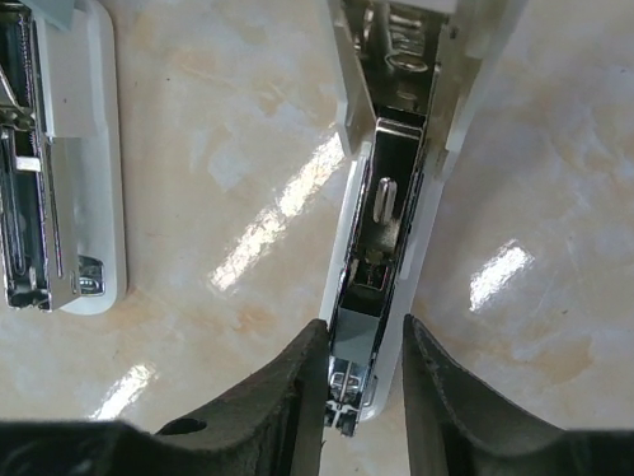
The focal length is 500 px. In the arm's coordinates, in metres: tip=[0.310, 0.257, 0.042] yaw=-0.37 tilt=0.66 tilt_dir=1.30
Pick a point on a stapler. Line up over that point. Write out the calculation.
Stapler: pixel (43, 63)
Going straight down, the gripper lands at: (366, 328)
Gap right in the picture ≈ -0.089 m
Gap up in the picture ≈ 0.076 m
Picture right, in the arm's axes = (cos(yaw), sin(yaw)) = (cos(-0.37), sin(-0.37)) = (0.932, -0.362)
Picture up, in the arm's axes = (-sin(yaw), cos(yaw)) = (0.362, 0.932)
Move = gap right * picture right + gap up * picture up = -0.089 * (0.932, -0.362) + 0.076 * (0.362, 0.932) = (-0.055, 0.103) m
New position = tip + move = (0.310, 0.257) + (-0.055, 0.103) = (0.255, 0.360) m
Distance to move = sqrt((-0.055)^2 + 0.103^2) = 0.117 m
Lined up before the move (within 0.02 m)? 0.117 >= 0.02, so no
